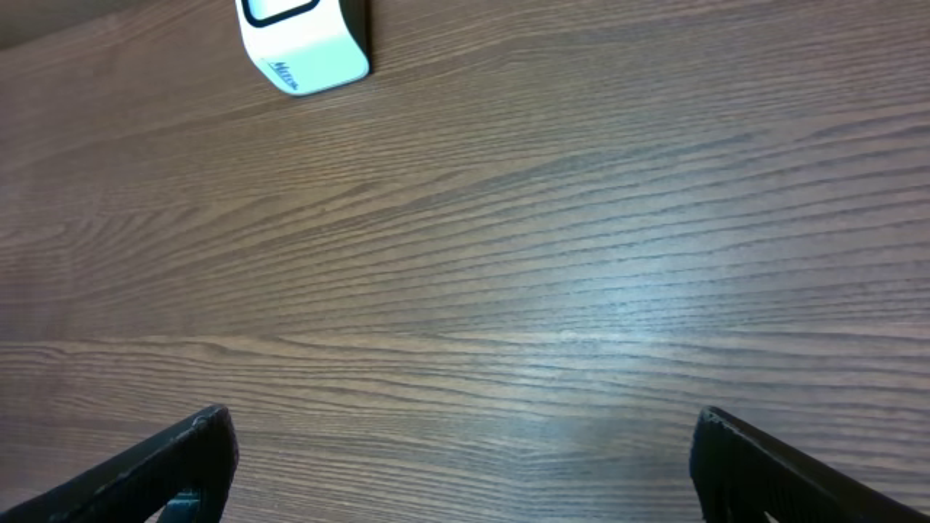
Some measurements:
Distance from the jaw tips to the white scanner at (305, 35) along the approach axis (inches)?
Roughly 12.5 inches ahead of the tips.

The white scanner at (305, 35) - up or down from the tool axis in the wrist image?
Shift up.

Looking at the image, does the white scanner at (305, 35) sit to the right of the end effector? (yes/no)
No

